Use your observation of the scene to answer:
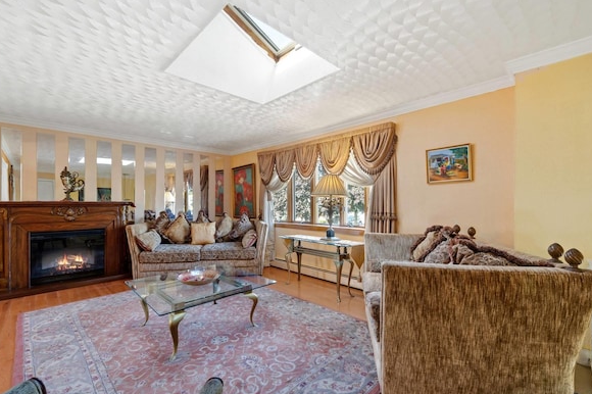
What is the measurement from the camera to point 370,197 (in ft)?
12.2

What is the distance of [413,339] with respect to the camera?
1.52 metres

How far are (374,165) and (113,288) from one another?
13.5ft

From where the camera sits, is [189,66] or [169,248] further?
[169,248]

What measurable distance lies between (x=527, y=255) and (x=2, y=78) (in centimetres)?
479

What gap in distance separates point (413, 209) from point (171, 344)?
295 centimetres

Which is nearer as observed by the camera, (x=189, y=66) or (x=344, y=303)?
(x=189, y=66)

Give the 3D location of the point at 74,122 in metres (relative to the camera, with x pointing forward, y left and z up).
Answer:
(4.09, 3.42, 1.14)

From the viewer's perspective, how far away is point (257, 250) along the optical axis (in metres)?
4.53

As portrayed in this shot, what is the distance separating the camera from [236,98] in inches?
124

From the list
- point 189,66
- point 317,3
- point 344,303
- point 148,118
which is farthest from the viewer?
point 148,118

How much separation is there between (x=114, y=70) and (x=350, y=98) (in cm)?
244

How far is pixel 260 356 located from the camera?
2.14 meters

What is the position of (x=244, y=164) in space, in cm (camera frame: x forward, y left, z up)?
(592, 114, 71)

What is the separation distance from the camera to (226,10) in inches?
97.7

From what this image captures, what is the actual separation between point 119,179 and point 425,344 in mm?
5148

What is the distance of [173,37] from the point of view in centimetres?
199

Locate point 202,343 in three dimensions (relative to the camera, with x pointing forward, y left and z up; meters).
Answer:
(2.35, 0.82, -1.28)

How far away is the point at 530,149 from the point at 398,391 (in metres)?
2.23

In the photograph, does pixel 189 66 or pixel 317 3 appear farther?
pixel 189 66

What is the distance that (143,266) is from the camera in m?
4.10

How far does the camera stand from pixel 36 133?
4.02m

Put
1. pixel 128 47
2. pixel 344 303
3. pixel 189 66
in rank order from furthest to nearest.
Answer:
pixel 344 303 → pixel 189 66 → pixel 128 47
